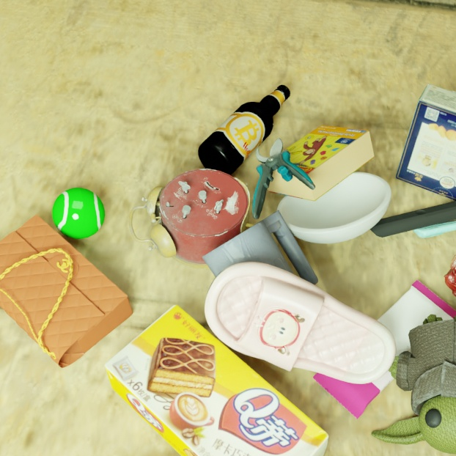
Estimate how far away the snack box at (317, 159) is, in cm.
91.5
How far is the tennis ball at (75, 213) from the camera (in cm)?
85.7
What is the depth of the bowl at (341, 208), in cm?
87.6
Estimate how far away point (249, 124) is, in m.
0.938
